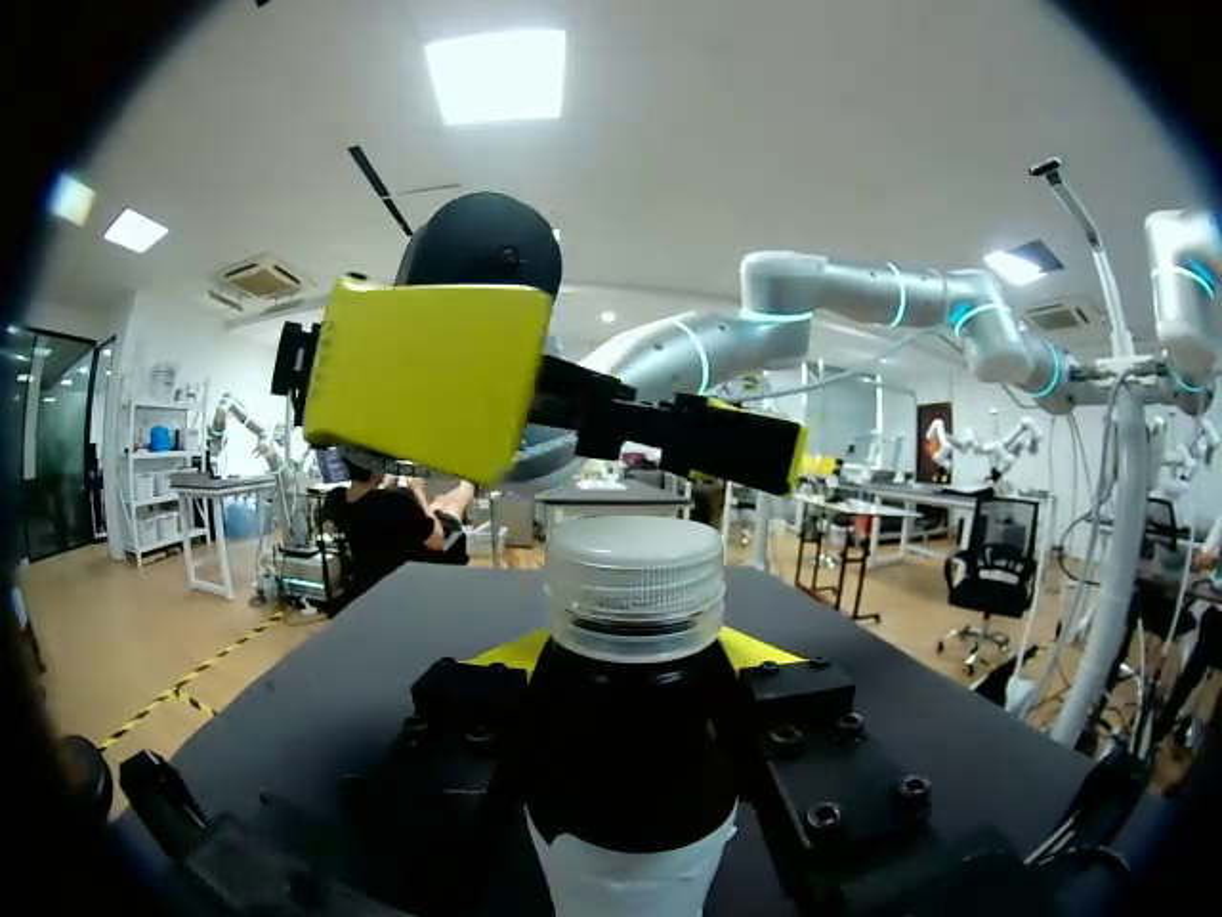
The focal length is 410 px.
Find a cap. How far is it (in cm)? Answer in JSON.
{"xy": [634, 585], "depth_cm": 8.0}
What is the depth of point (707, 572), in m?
0.085
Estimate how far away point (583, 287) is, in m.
3.689
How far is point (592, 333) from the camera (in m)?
4.864
